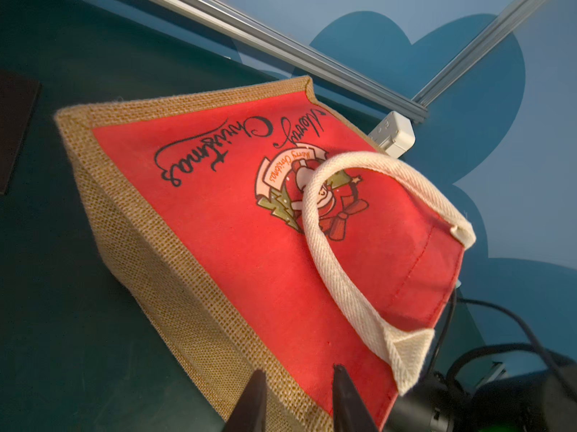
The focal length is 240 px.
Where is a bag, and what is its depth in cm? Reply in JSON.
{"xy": [194, 170], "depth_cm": 15.5}
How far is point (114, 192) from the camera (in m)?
0.125
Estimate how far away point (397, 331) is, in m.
0.142
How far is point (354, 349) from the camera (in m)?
0.142
